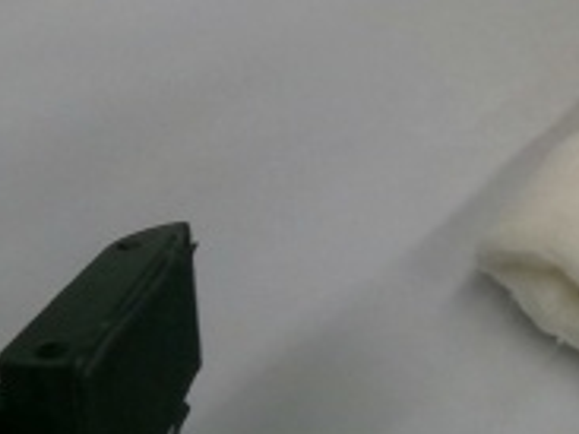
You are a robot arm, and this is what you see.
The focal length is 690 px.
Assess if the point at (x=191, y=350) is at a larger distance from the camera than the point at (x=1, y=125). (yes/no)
No

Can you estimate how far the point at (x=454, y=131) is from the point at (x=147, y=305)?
~11.9 cm

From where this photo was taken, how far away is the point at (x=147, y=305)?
~8.0 cm

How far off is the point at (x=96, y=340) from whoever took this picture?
~7.0 cm

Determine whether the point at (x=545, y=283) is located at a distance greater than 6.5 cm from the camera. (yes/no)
Yes

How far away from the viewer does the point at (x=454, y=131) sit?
~17.8 cm

